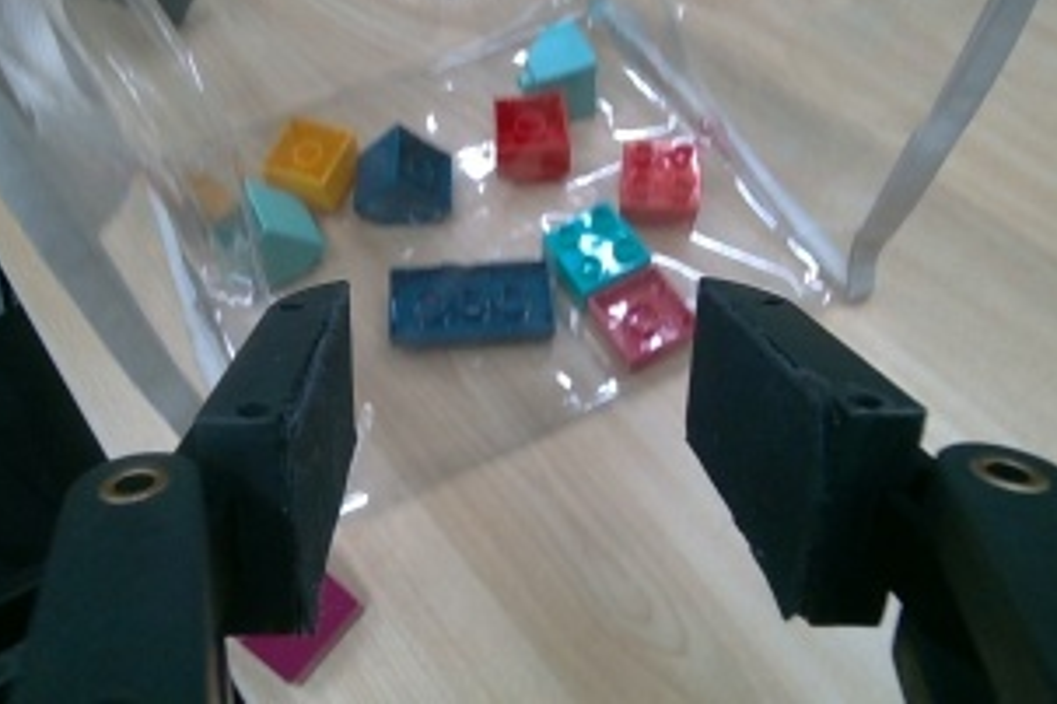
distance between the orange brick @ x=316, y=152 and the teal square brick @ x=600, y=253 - 13 centimetres
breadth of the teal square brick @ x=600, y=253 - 3 centimetres
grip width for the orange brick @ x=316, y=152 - 4 centimetres
